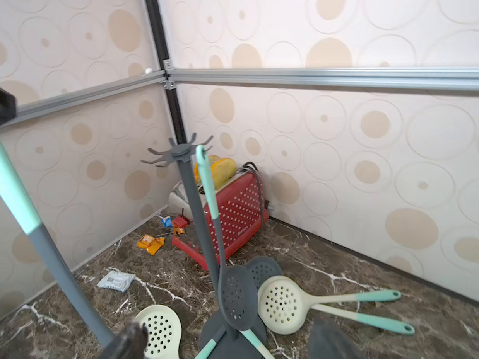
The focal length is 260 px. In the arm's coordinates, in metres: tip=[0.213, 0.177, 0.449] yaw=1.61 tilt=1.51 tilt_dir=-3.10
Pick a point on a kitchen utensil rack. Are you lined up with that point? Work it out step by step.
Kitchen utensil rack: pixel (180, 152)
Spot straight below the gripper: below the picture
Error right in the picture ≈ -0.071 m
Error up in the picture ≈ 0.257 m
Picture right, in the arm's axes = (cos(yaw), sin(yaw)) = (cos(1.61), sin(1.61)) = (-0.039, 0.999)
Picture up, in the arm's axes = (-sin(yaw), cos(yaw)) = (-0.999, -0.039)
Move = error right · picture right + error up · picture up = -0.071 · (-0.039, 0.999) + 0.257 · (-0.999, -0.039) = (-0.254, -0.081) m
Goal = tip + move = (0.213, 0.177) + (-0.254, -0.081) = (-0.041, 0.096) m
Length of the move = √((-0.254)² + (-0.081)²) = 0.267 m
Lined up (within 0.02 m)? 0.267 ≥ 0.02, so no
